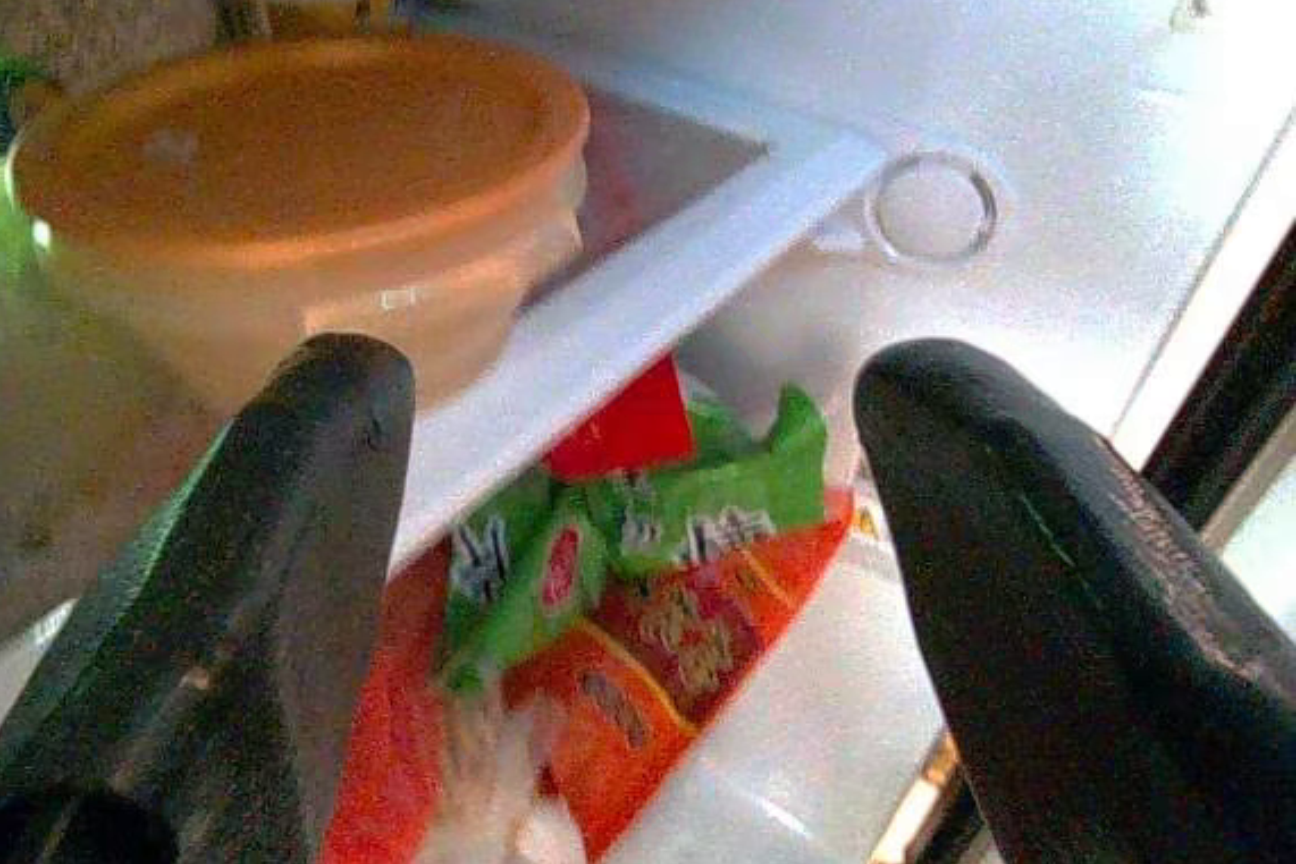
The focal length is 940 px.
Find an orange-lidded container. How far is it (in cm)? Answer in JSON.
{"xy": [375, 234], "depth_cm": 17.6}
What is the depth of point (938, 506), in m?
0.087
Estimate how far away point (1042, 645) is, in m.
0.068
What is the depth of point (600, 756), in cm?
38.3
